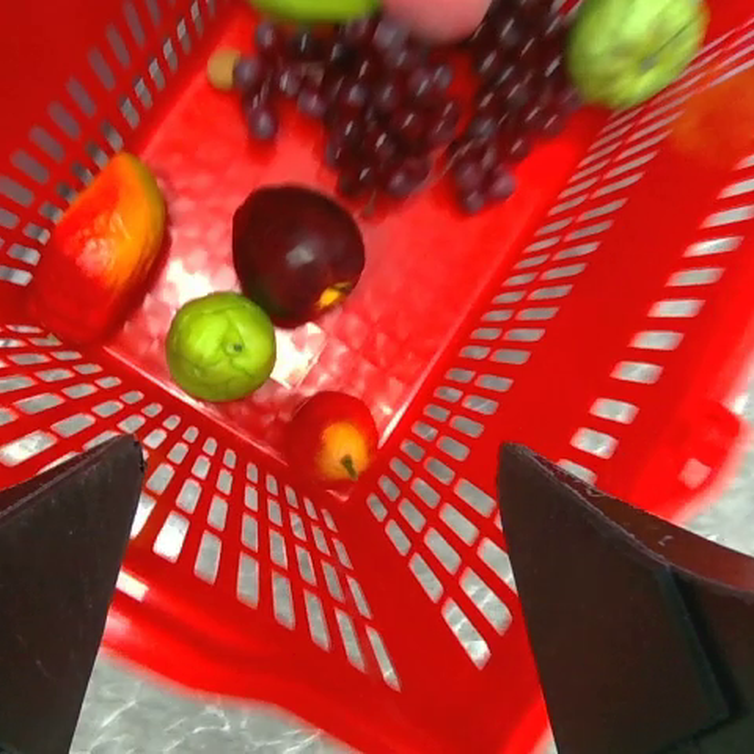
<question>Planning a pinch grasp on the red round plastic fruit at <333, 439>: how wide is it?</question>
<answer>approximately 55 mm</answer>
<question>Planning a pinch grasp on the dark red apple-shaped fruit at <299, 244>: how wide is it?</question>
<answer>approximately 81 mm</answer>
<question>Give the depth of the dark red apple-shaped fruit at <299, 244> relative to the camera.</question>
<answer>approximately 345 mm</answer>
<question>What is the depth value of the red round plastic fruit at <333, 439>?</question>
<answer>approximately 346 mm</answer>
